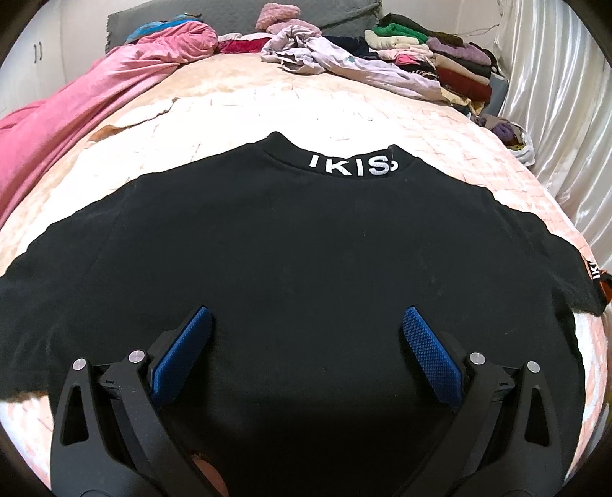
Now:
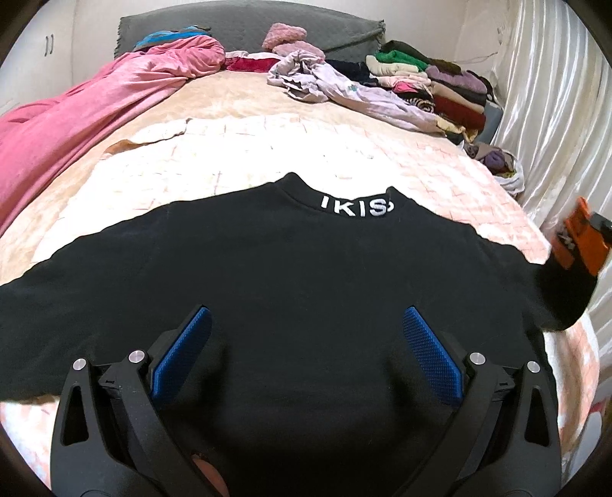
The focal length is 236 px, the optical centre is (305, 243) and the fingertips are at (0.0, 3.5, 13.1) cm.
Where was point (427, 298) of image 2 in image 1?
[444, 273]
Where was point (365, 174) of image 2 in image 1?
[365, 136]
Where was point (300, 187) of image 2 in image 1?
[284, 147]
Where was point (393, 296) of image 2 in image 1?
[401, 271]
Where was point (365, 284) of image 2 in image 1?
[365, 256]
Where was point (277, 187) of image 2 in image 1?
[257, 148]
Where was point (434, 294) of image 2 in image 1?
[452, 267]
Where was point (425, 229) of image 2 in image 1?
[436, 192]
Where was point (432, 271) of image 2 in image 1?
[448, 238]
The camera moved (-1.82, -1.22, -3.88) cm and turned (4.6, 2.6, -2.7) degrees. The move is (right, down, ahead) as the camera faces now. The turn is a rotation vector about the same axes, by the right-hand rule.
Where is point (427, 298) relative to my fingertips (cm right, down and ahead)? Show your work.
Match in image 1: (444, 273)
Lens distortion: too large to triangulate
Depth ≈ 18.1 cm
Right of the camera ≈ 10.6 cm
Down from the camera ≈ 4.8 cm
From the fingertips = (right, down, depth) − fingertips = (10.6, 4.8, 18.1) − (0.0, 3.5, 13.1) = (10.6, 1.3, 5.0) cm
If I closed now, would that point be between the fingertips? no
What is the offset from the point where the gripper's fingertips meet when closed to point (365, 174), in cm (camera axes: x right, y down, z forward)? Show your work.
Match in image 1: (365, 136)
Lens distortion: too large to triangulate
Depth ≈ 33.2 cm
Right of the camera ≈ 9.0 cm
Down from the camera ≈ -10.2 cm
From the fingertips = (right, down, depth) − fingertips = (9.0, -10.2, 33.2) − (0.0, 3.5, 13.1) = (9.0, -13.7, 20.1) cm
If I closed now, would that point be between the fingertips? no
